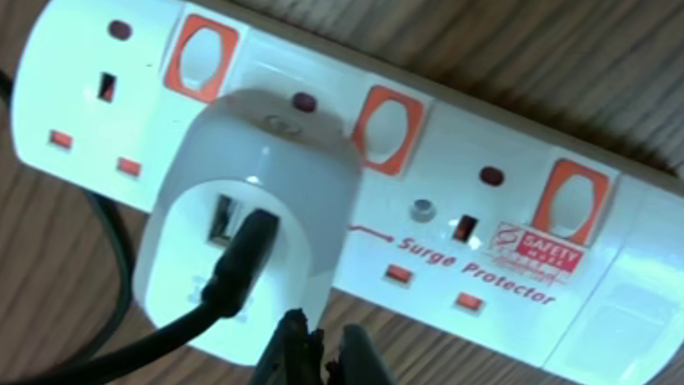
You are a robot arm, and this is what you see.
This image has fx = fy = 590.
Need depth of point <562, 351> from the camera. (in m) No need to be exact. ~0.18 metres
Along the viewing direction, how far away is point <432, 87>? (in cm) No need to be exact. ~17 centimetres
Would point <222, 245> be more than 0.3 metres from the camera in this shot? no
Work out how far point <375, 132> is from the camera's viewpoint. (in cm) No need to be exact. ~16 centimetres
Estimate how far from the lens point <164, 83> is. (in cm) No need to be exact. ~16 centimetres
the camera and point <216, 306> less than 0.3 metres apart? yes
